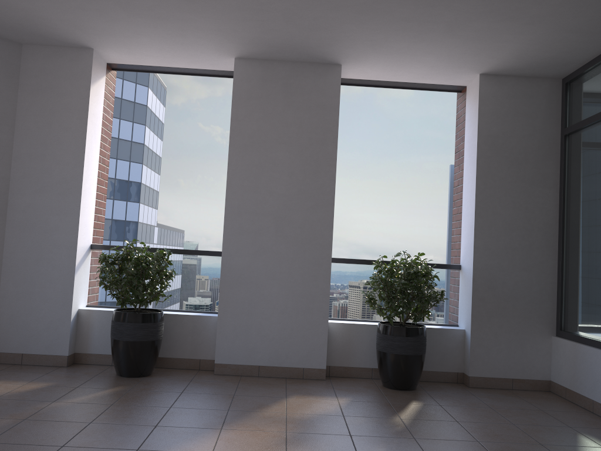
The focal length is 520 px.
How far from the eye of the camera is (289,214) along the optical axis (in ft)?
15.6

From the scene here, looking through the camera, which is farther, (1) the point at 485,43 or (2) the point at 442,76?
(2) the point at 442,76

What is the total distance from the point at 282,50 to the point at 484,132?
2016 millimetres

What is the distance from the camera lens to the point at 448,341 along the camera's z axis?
192 inches

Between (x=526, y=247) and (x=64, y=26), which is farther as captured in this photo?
(x=526, y=247)

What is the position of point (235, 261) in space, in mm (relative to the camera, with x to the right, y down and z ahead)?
(-588, 327, 4722)

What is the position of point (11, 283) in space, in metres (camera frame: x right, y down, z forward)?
(-2.58, 0.52, 4.65)

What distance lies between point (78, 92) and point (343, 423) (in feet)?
12.1

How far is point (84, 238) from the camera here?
191 inches

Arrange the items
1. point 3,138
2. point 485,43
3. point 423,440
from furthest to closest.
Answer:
point 3,138 → point 485,43 → point 423,440

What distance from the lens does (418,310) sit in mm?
4655

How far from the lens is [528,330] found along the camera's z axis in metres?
4.75

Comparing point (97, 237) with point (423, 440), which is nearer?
point (423, 440)

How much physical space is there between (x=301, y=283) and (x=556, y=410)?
230cm

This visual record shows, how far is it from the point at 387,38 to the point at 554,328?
2.99m

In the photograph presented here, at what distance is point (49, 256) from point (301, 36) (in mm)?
2942

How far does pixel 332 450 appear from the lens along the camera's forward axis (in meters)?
2.96

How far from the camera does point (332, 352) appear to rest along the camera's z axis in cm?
484

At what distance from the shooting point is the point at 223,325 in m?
4.68

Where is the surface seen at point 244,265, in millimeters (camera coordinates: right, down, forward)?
(-508, 365, 4721)

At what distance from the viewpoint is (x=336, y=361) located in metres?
4.84

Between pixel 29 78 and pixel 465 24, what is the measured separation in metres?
3.83

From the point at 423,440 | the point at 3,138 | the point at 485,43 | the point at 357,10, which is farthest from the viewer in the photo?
the point at 3,138
